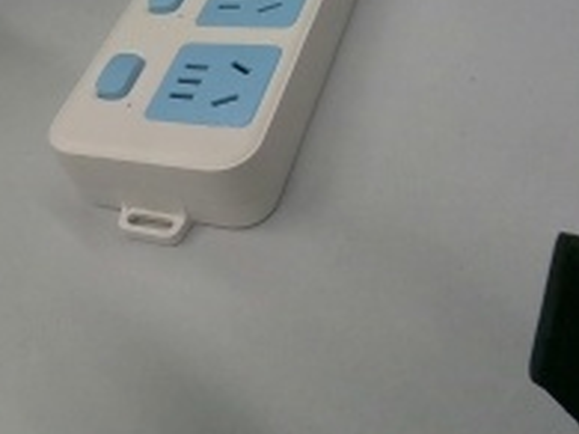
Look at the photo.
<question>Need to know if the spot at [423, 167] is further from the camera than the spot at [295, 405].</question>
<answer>yes</answer>
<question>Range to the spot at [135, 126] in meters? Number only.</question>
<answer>0.184</answer>
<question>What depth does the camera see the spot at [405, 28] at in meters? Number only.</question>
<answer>0.235</answer>
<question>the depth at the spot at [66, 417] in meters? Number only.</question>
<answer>0.166</answer>
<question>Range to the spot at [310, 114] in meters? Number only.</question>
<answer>0.212</answer>
